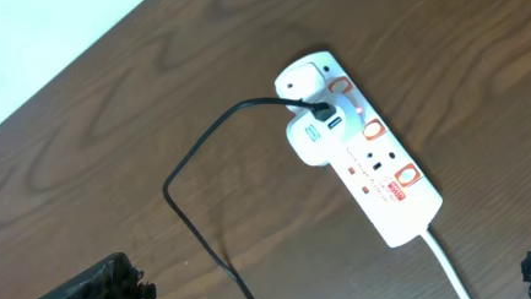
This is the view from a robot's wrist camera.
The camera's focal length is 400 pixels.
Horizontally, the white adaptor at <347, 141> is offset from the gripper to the right.
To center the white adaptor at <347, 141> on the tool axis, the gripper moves 22 millimeters to the right and 89 millimeters down.
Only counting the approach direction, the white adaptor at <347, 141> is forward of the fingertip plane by 253 millimeters.
